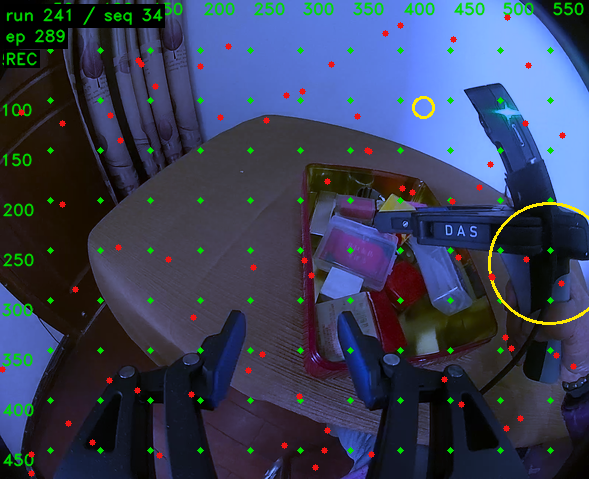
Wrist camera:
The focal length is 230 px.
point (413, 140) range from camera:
43.3 cm
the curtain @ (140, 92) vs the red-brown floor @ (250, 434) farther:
The red-brown floor
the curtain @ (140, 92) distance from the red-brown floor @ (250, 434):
109.8 cm
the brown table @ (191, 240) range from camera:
25.4 cm
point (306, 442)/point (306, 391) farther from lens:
Point (306, 442)
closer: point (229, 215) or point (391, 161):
Point (229, 215)
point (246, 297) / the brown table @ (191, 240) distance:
10.5 cm
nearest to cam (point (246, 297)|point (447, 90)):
Point (246, 297)
